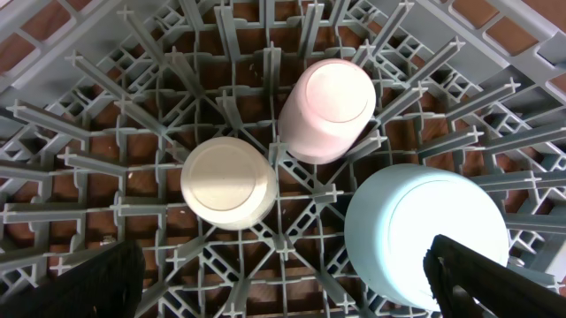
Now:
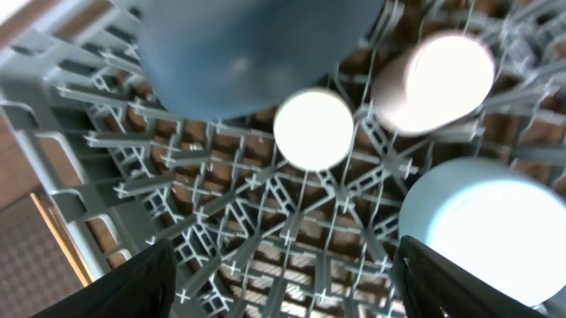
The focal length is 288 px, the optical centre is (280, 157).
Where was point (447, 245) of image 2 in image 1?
[398, 257]
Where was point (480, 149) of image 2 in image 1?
[393, 159]
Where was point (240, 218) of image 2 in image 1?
[178, 311]
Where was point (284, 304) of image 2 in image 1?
out of view
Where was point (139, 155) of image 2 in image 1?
[29, 275]
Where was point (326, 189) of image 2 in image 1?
[266, 243]
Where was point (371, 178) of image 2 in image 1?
[308, 217]
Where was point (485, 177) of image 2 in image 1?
[405, 177]
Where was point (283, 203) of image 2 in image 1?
[224, 274]
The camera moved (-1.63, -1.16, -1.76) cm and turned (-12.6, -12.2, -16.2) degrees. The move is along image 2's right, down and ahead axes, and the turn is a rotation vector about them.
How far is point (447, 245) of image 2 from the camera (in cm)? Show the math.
In image 1: (398, 257)
Lens distortion: small
Corrected for the turn = (398, 257) rotated by (12.6, 12.2, 16.2) degrees = (439, 235)
Parallax in y = 235 - 245 = -10 px
Pixels from centre = 235 - 157 = 78 px
Depth = (focal length * move down - pixels from centre * move ahead) / parallax = (288 * (-1.16) - 78 * (-1.76)) / (-10) = (-334.08 - (-137.28)) / (-10) = -196.8 / (-10) = 19.7 cm
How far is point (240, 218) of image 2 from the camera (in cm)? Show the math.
In image 1: (178, 311)
Lens distortion: small
Corrected for the turn = (178, 311) rotated by (12.6, 12.2, 16.2) degrees = (222, 210)
Parallax in x = 222 - 240 = -18 px
Pixels from centre = 222 - 280 = -58 px
Depth = (focal length * move right - pixels from centre * move ahead) / parallax = (288 * (-1.63) - (-58) * (-1.76)) / (-18) = (-469.44 - 102.08) / (-18) = -571.52 / (-18) = 31.8 cm
